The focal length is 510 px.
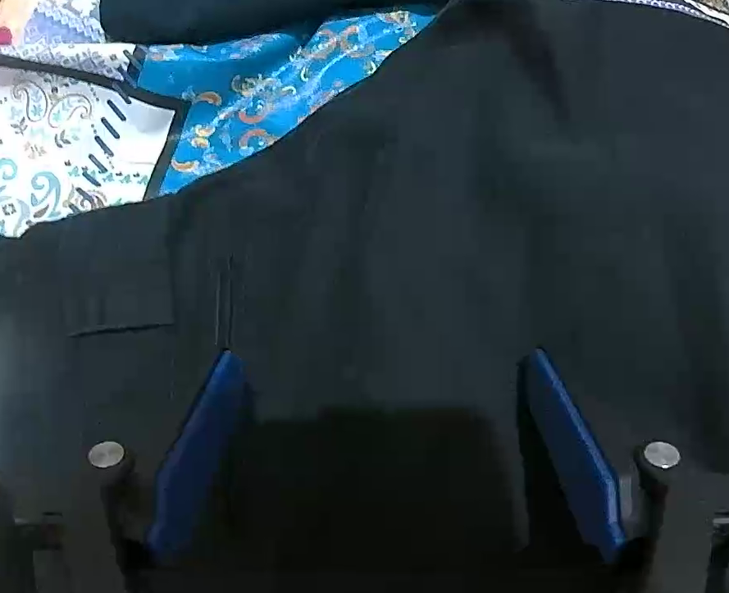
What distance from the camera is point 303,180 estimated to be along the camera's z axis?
0.166 meters

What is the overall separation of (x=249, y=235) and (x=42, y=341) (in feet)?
0.308

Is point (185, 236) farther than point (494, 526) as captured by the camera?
Yes

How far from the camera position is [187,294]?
0.172 meters

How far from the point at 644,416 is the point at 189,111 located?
24.2 cm

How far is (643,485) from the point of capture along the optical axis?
0.069 meters

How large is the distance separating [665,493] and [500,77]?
134mm

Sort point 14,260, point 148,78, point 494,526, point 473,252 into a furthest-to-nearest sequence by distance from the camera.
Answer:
1. point 148,78
2. point 14,260
3. point 473,252
4. point 494,526

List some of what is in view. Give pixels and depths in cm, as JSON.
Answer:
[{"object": "patchwork bedspread", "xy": [252, 91], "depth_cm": 24.3}]

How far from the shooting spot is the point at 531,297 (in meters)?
0.125

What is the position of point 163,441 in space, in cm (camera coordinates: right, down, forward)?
(-3.5, 2.6, 8.1)

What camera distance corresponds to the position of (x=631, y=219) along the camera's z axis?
123mm

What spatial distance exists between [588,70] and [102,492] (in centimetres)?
17.2

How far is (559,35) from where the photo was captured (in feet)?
0.484

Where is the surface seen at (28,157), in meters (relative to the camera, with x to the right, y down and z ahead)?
(-0.172, -0.064, 0.208)

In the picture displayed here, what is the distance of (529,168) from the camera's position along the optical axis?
0.136m

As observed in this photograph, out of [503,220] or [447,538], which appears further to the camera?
[503,220]

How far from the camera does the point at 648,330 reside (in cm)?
11.3
